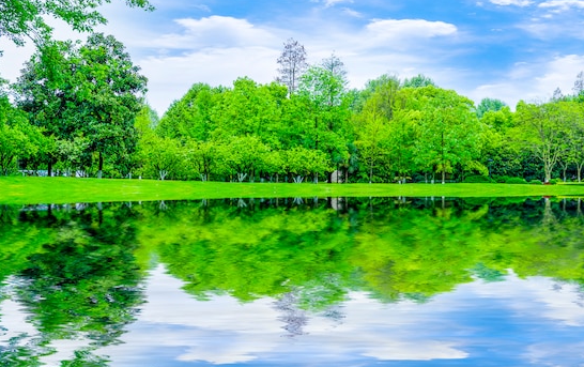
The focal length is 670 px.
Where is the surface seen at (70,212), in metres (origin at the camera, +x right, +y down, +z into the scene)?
(-9.90, 1.29, 29.62)

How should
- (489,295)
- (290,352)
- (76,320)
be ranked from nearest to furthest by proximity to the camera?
(290,352) < (76,320) < (489,295)

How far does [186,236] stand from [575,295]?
36.1ft

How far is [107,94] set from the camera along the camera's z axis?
214 feet

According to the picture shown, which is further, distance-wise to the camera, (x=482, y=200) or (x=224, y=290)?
(x=482, y=200)

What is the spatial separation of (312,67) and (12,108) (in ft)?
159

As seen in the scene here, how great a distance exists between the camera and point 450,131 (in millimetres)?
78318

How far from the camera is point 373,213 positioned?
95.8ft

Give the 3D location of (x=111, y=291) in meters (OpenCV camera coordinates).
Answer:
(-2.61, 1.57, 9.63)

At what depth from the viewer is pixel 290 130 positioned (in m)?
75.7

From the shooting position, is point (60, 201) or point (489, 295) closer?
point (489, 295)

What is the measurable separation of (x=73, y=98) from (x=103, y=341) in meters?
62.7

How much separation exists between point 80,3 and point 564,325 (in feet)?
89.0

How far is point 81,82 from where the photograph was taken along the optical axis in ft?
98.8

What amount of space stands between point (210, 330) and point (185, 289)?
265 cm

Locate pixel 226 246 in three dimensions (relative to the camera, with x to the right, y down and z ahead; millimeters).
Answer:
(-1543, 1480, 15630)

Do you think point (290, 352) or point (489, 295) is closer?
point (290, 352)

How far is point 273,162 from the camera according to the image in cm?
6774

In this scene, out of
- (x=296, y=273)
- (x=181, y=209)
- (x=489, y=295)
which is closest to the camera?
(x=489, y=295)

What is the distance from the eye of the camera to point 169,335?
7058 mm

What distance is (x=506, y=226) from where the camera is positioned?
2207 centimetres

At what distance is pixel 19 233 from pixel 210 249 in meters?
7.29

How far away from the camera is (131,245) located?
1586 cm
